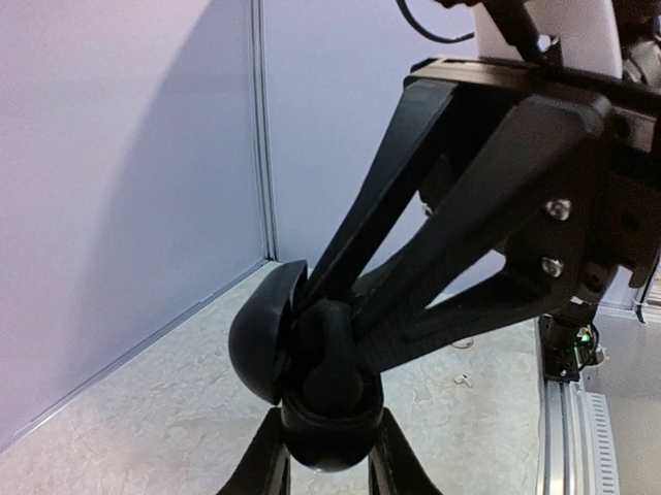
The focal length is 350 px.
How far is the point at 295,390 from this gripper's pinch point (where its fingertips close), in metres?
0.03

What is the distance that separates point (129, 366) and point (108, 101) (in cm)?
48.7

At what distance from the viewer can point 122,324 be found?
0.60 meters

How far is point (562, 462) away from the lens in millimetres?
338

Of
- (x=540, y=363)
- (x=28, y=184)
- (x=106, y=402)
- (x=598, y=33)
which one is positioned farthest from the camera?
(x=540, y=363)

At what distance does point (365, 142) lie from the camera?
2.677 ft

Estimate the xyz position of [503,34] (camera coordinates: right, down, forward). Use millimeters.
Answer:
(48, -56, 76)

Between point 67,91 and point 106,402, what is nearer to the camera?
point 67,91

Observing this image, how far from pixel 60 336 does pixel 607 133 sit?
27.65 inches

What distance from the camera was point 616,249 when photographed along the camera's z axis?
3.18 inches

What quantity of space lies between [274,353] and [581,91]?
9.7cm

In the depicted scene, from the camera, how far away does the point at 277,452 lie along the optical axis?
7.2 centimetres

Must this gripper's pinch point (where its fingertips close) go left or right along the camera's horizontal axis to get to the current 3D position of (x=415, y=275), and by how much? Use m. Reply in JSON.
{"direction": "right", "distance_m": 0.018}

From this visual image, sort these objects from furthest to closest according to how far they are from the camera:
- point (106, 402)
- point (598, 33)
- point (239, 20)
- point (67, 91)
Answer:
point (239, 20) → point (106, 402) → point (67, 91) → point (598, 33)

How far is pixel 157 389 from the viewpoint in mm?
513

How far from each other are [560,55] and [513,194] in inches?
2.00

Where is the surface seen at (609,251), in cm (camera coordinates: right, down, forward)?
(8.5, 0.3, 8.2)

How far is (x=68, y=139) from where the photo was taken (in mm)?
455

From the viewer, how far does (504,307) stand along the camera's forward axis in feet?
0.30

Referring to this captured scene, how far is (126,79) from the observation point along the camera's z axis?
532mm

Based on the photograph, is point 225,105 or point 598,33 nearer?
point 598,33

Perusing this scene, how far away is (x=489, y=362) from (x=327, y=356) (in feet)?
1.93

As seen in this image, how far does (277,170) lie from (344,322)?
0.91 meters

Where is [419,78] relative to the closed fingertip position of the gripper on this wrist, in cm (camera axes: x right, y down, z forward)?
(3.0, -10.7, 1.3)

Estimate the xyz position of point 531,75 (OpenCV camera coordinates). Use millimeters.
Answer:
(58, -48, 81)

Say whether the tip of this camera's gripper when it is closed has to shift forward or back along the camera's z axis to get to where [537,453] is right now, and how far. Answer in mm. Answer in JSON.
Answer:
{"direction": "forward", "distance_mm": 270}

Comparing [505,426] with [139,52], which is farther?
[139,52]
